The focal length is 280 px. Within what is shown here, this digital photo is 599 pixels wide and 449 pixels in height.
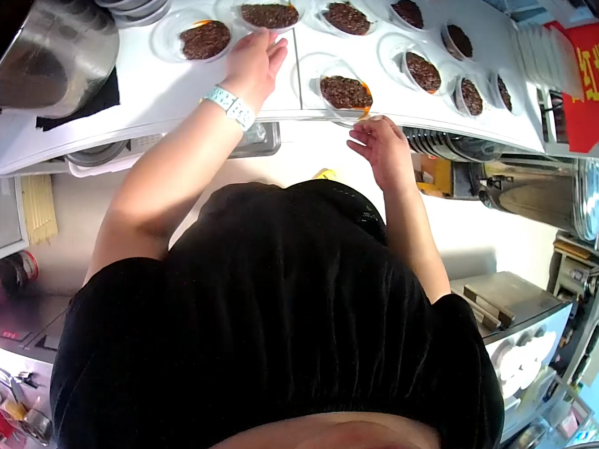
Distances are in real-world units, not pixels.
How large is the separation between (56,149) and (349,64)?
21.77 inches

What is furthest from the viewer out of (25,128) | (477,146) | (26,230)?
(26,230)

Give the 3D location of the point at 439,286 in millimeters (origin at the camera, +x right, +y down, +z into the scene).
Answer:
(220, 89, 379)

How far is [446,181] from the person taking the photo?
111.2 cm

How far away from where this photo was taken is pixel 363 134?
0.415 m

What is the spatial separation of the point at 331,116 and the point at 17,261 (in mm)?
1930

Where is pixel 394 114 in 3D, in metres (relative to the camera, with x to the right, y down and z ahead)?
(0.170, -0.189, 0.430)

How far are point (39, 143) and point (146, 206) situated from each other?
0.364 m

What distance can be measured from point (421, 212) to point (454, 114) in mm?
248

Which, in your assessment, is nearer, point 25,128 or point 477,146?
point 25,128

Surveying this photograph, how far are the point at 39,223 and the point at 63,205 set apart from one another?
227mm

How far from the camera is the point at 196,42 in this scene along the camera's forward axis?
350 mm

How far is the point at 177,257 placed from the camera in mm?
329

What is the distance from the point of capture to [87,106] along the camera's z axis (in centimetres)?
34.3

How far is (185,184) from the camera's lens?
0.953 ft

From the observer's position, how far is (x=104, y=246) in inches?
9.31

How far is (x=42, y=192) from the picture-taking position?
1.005 metres

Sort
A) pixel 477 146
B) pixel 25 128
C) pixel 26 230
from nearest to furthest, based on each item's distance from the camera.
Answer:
pixel 25 128 → pixel 477 146 → pixel 26 230

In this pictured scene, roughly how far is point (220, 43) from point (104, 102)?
22.1 cm

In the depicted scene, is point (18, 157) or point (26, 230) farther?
point (26, 230)

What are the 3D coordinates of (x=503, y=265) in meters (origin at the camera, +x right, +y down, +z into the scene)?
(1.604, 0.272, 1.686)

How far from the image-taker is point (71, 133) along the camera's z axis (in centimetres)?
34.9

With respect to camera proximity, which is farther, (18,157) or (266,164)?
(266,164)
